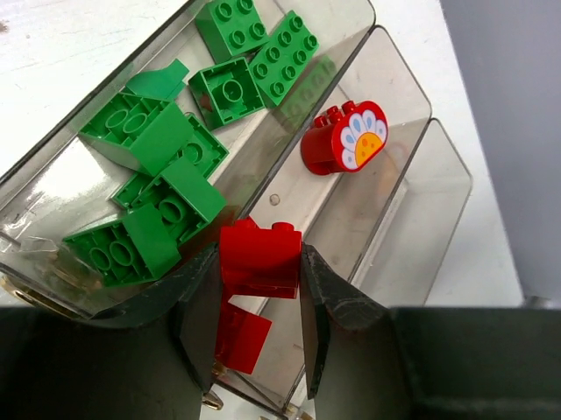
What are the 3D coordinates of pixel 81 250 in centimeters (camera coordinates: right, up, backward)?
(-9.3, -1.8, -16.6)

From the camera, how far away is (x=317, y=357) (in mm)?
81

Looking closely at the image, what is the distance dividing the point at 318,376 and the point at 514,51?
0.46 meters

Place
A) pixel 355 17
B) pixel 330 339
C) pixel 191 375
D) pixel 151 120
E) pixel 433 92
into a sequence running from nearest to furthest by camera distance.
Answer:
pixel 330 339, pixel 191 375, pixel 151 120, pixel 355 17, pixel 433 92

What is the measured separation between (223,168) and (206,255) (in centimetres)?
10.6

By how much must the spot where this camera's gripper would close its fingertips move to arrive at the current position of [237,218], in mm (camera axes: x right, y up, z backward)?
(-11, 14, -11)

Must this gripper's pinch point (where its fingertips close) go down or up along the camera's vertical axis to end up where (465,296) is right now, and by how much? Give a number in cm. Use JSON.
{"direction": "down", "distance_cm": 7.9}

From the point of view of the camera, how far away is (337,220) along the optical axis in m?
0.25

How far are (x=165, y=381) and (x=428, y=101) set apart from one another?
0.25 metres

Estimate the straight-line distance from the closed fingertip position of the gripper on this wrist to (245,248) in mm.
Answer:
17

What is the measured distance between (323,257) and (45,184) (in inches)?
6.59

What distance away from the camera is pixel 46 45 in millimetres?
167

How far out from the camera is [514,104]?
16.38 inches

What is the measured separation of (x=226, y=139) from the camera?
0.22 metres

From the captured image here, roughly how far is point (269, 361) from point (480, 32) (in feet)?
1.43

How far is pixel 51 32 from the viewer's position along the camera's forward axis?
0.551ft

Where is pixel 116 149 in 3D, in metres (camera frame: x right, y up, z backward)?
(-0.072, 0.029, -0.156)

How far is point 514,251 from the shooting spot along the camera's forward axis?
0.51 meters

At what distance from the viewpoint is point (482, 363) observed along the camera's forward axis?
0.099ft

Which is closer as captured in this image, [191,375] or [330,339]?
[330,339]

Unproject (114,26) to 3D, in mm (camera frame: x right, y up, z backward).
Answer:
(-86, 101, -184)

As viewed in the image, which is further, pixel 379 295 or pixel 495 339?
pixel 379 295

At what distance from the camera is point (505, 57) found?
39.8 cm

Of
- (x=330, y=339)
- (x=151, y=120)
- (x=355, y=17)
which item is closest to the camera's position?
(x=330, y=339)

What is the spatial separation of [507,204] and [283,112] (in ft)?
1.39

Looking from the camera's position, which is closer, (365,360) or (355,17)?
(365,360)

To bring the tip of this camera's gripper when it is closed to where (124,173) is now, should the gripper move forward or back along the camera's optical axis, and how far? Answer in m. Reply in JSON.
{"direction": "forward", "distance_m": 0.037}
